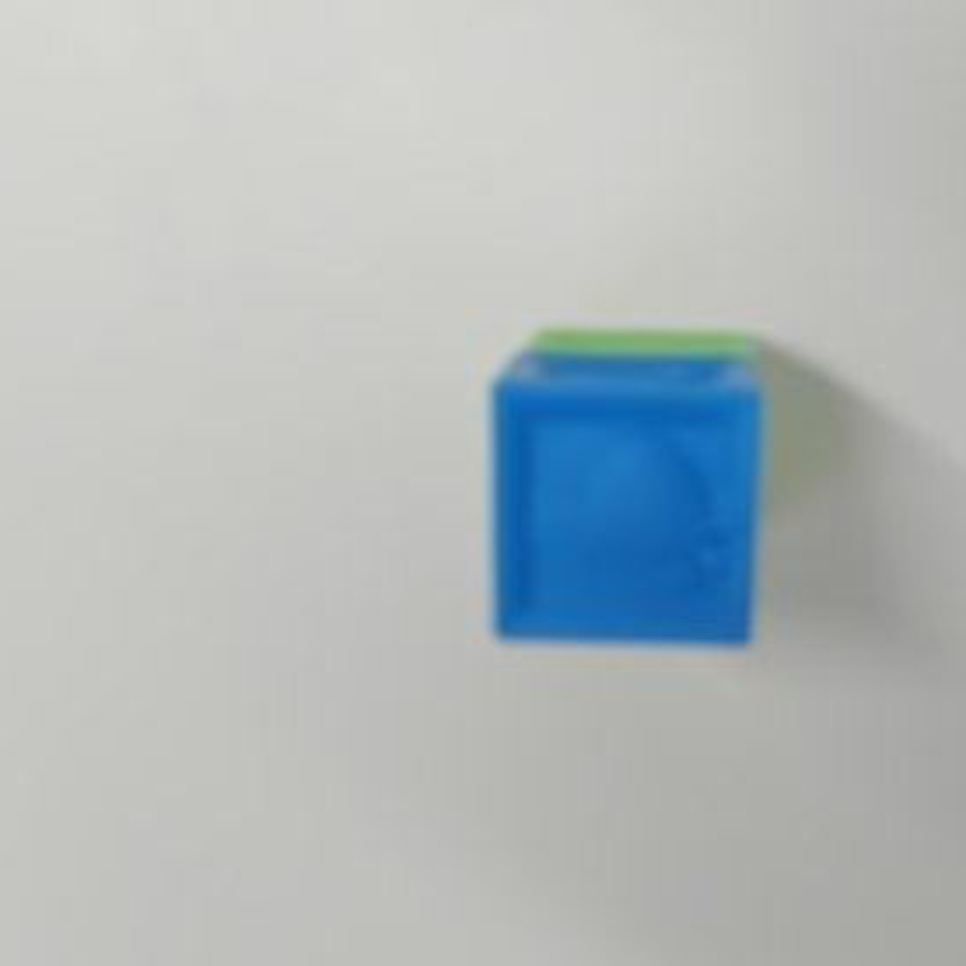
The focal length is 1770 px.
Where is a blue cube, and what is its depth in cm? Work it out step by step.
Location: (621, 453)
Opposite edges: (495, 486), (758, 494)
Span in pixels = √((758 − 495)² + (494 − 486)²) = 263 px
Actual span ≈ 5.3 cm
Depth = focal length × actual span ÷ span in pixels = 1770 × 5.3 ÷ 263 = 35.7 cm
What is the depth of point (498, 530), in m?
0.361
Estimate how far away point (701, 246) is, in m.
0.445
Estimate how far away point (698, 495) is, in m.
0.360
